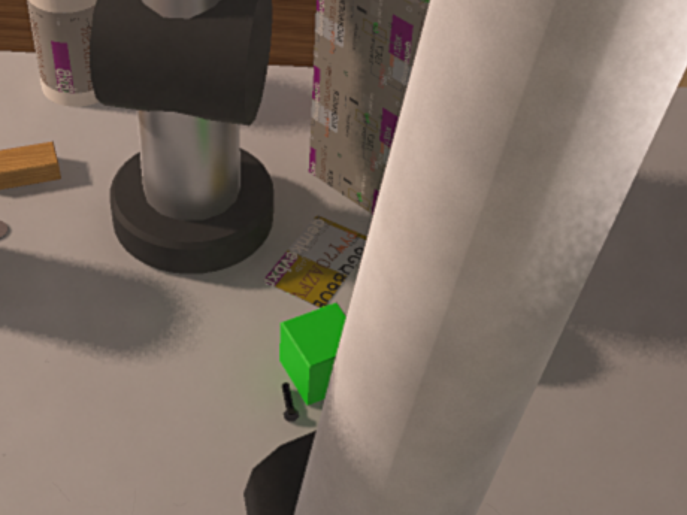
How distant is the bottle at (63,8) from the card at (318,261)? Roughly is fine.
about 299 mm
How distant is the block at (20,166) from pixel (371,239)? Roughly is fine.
about 593 mm
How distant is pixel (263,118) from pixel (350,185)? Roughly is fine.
about 126 mm
